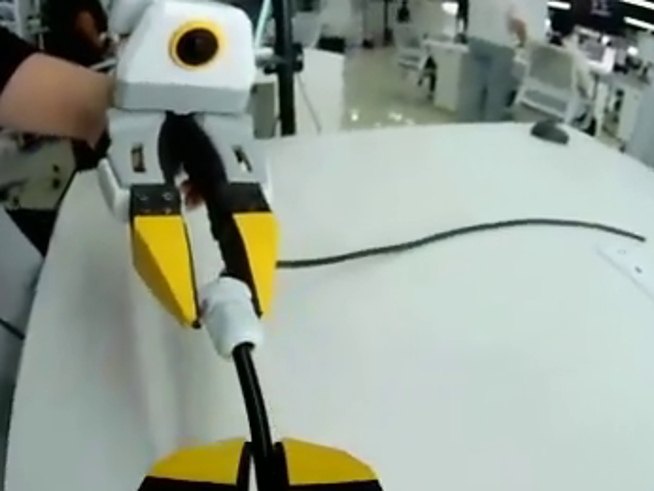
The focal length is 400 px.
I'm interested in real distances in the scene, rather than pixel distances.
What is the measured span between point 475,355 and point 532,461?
9.1 centimetres

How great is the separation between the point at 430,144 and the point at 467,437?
21.45 inches

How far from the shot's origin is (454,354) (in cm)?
26.7

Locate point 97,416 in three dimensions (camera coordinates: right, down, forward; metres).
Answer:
(-0.134, 0.106, 0.197)

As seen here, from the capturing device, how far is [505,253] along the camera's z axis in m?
0.380

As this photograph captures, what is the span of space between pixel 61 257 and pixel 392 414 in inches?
13.18

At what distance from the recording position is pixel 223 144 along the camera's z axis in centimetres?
20.6

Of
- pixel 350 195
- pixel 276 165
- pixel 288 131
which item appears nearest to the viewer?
pixel 350 195

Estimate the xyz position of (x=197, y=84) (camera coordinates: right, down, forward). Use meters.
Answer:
(-0.066, -0.087, 0.192)

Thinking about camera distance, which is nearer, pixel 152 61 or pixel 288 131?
pixel 152 61

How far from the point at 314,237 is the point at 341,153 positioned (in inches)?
9.69

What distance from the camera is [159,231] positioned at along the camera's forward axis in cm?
15.9

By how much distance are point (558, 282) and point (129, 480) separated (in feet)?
1.254

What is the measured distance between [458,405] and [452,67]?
167.19 inches

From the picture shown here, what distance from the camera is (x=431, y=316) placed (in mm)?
300

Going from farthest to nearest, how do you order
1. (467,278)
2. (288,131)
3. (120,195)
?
(288,131)
(467,278)
(120,195)

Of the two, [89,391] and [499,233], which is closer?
[89,391]

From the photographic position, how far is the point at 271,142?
63.2 centimetres

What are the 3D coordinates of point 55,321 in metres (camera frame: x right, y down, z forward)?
(-0.211, 0.062, 0.259)

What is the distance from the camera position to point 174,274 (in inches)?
6.07

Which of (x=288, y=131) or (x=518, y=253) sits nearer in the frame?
(x=518, y=253)

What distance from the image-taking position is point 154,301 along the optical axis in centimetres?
29.4

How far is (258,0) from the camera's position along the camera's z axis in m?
0.555
